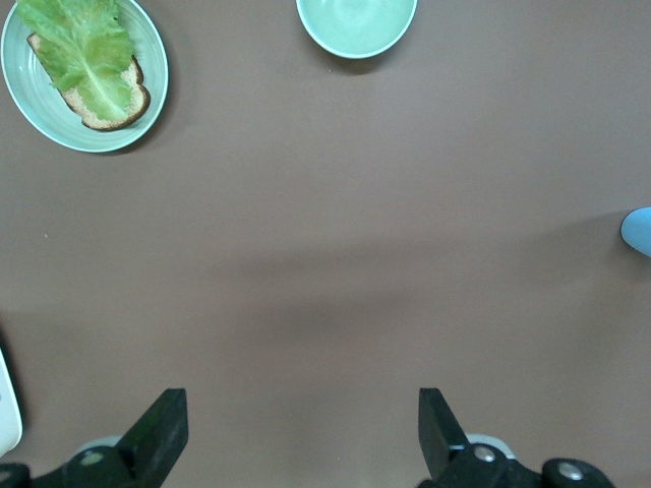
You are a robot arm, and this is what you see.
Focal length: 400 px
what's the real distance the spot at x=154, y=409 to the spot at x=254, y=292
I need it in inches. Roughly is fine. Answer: 17 in.
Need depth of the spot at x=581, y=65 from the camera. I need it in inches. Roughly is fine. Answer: 20 in.
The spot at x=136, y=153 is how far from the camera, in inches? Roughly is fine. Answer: 21 in.
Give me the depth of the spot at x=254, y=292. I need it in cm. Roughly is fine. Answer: 56 cm.
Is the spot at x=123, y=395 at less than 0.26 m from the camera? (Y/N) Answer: N.
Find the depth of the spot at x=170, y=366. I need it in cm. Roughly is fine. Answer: 59 cm.
